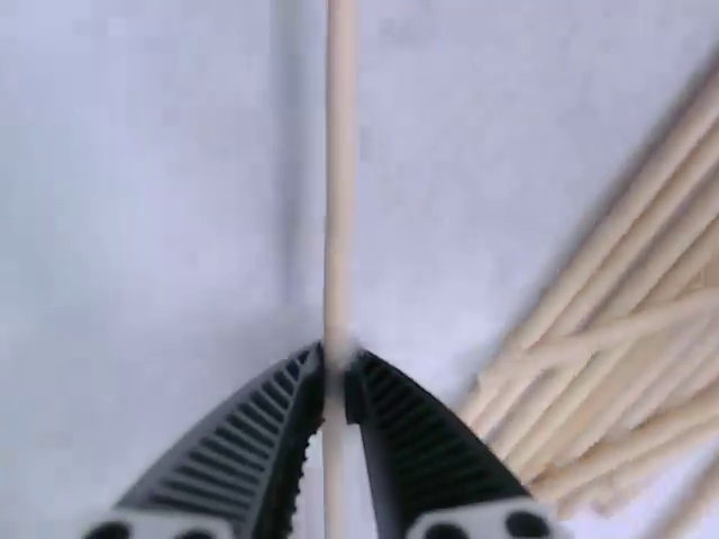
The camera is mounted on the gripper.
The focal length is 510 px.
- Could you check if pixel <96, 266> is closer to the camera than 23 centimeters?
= yep
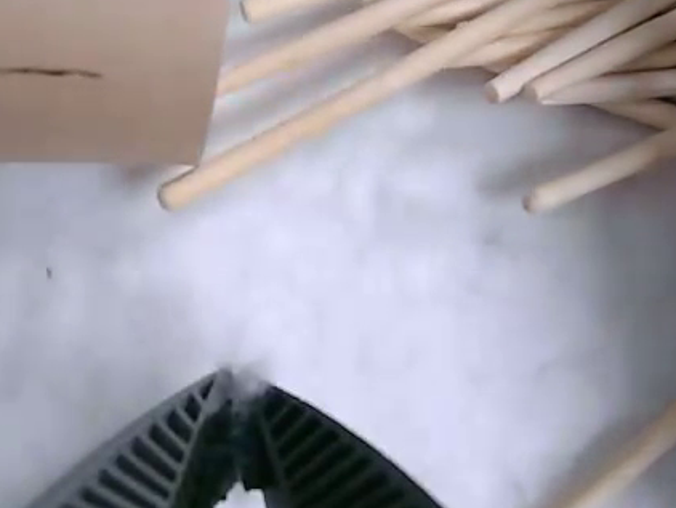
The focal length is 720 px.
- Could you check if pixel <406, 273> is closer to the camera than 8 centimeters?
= nope
